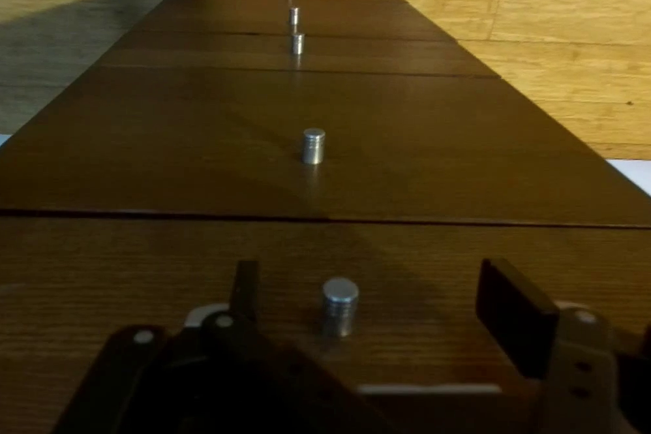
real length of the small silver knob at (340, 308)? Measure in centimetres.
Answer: ~2.0 centimetres
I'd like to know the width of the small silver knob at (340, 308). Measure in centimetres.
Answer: ~1.1 centimetres
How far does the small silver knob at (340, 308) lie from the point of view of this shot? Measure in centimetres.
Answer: ~15.5 centimetres
